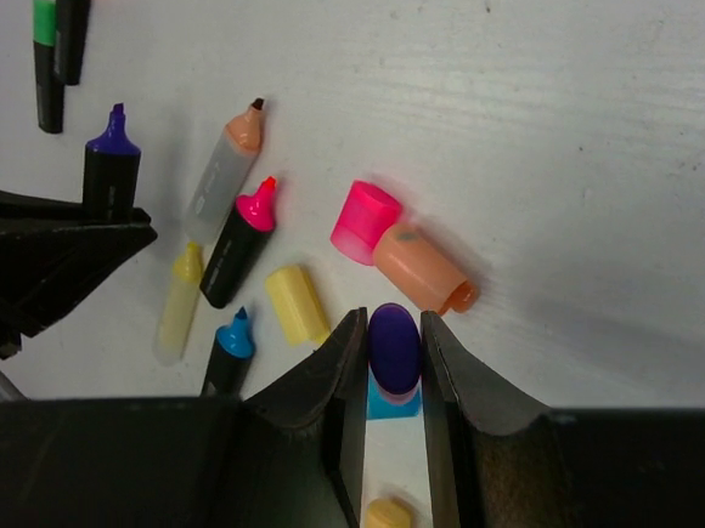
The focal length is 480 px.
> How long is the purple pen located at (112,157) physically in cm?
6.9 cm.
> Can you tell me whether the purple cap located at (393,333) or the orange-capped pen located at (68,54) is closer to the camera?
The purple cap.
